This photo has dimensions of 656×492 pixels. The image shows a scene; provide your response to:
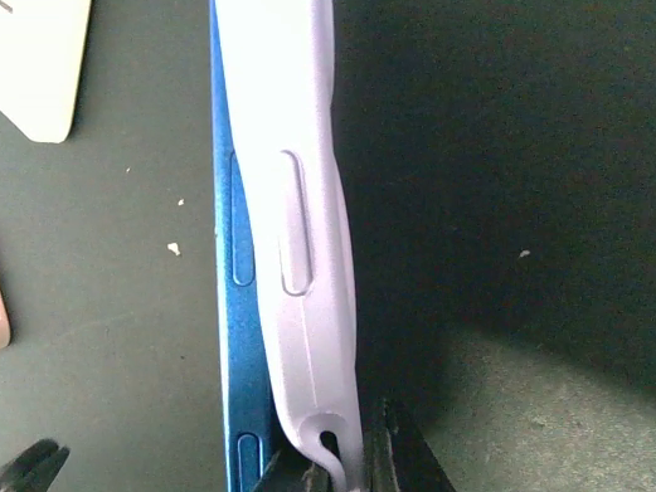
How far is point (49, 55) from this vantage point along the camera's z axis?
7.38 inches

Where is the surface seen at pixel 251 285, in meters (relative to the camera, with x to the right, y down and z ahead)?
(-0.011, 0.006, 0.073)

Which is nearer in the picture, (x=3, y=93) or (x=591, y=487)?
(x=591, y=487)

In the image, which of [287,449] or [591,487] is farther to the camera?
[591,487]

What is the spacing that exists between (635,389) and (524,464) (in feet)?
0.106

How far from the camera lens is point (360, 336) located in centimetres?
13.6

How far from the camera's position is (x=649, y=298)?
0.095 metres

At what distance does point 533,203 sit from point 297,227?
0.064 metres

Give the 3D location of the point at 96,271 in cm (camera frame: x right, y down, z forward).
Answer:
(-9.9, 1.1, 21.2)

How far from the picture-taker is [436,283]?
12.1 centimetres

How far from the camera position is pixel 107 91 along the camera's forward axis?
18.7 cm

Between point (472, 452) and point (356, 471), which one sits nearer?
point (356, 471)

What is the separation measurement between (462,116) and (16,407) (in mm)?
307

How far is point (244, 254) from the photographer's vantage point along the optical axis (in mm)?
73

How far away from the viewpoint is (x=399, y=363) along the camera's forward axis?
13.0cm

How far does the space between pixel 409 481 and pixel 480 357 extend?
6.1 cm

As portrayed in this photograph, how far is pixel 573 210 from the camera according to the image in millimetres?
100
